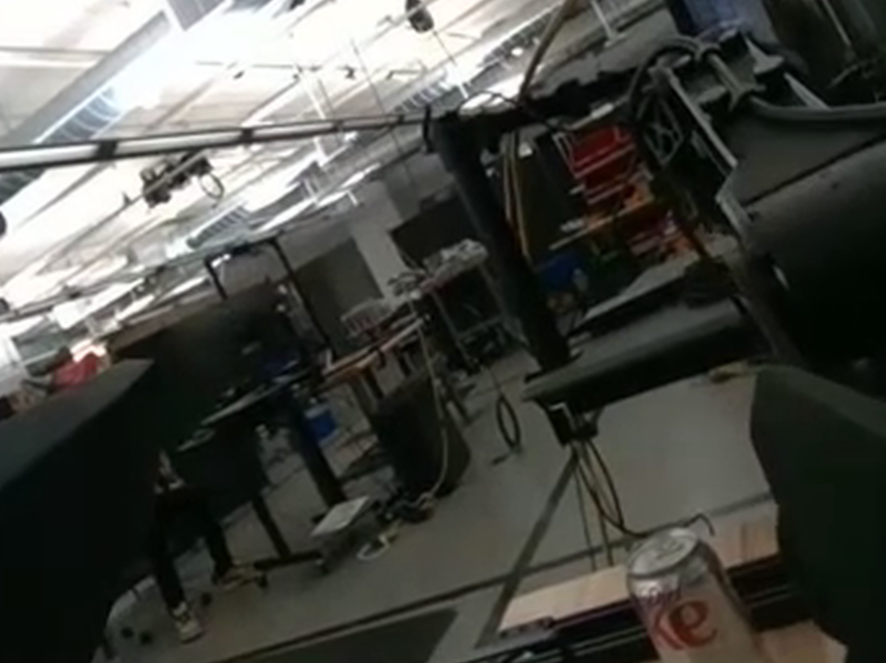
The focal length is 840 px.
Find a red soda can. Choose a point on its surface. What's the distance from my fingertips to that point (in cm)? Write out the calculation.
Where the fingertips would meet: at (462, 399), depth ≈ 11.0 cm
Red soda can: at (692, 609), depth ≈ 54.4 cm
Forward = object depth - fingertip depth = 54.4 - 11.0 = 43.4 cm
Right of the fingertips ≈ 19.0 cm
Down from the fingertips ≈ 21.3 cm
Distance = sqrt(forward^2 + right^2 + down^2) = sqrt(43.4^2 + 19.0^2 + 21.3^2) = 51.9 cm
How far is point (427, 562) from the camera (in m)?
3.639
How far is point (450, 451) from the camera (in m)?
4.524
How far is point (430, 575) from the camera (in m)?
3.470
